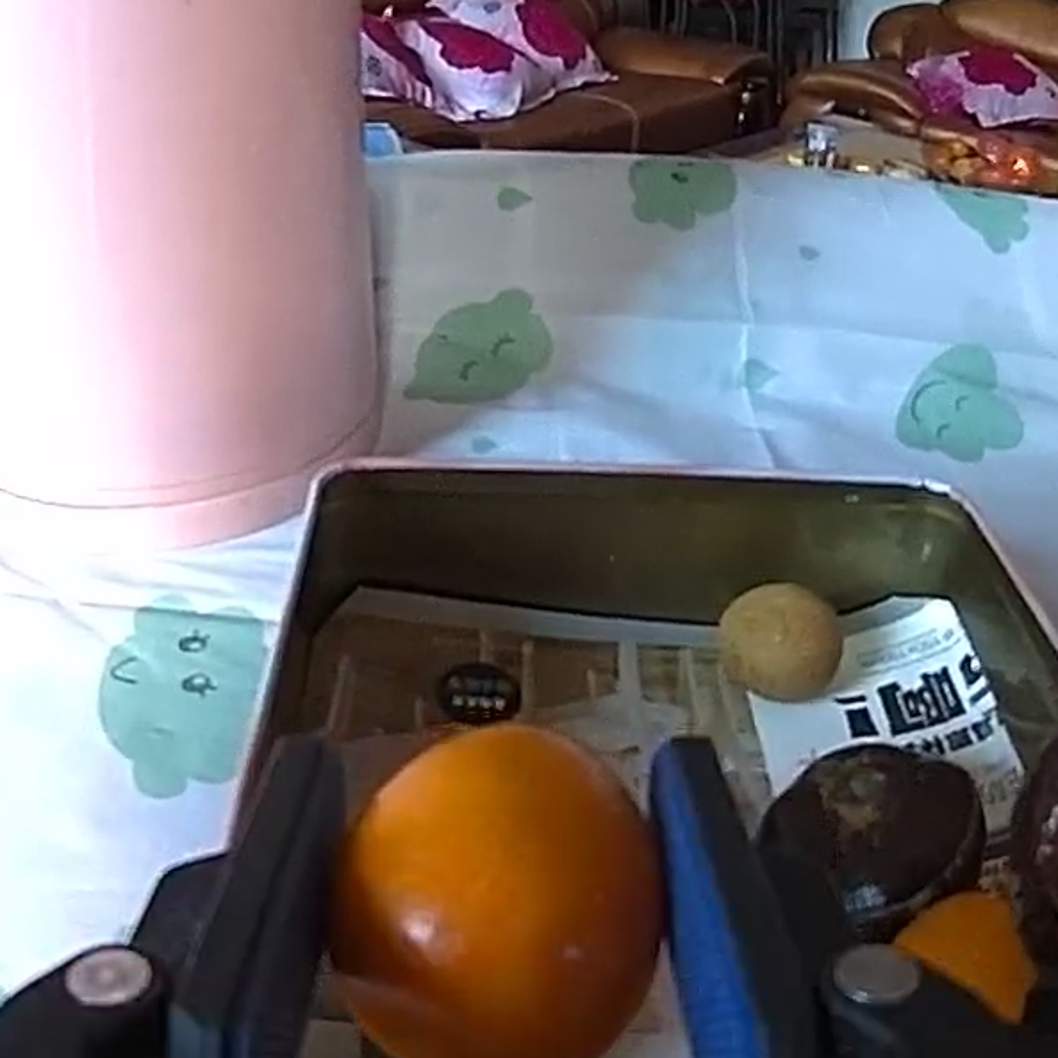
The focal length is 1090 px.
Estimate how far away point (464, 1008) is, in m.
0.092
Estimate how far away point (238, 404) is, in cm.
28.7
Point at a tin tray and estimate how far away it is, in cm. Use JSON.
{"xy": [646, 507], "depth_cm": 24.6}
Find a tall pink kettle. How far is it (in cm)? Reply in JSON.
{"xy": [152, 97], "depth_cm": 24.0}
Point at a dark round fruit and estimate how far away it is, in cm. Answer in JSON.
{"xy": [875, 841], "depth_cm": 17.2}
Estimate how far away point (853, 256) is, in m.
0.409
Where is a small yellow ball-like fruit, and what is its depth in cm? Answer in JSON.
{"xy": [780, 641], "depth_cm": 23.0}
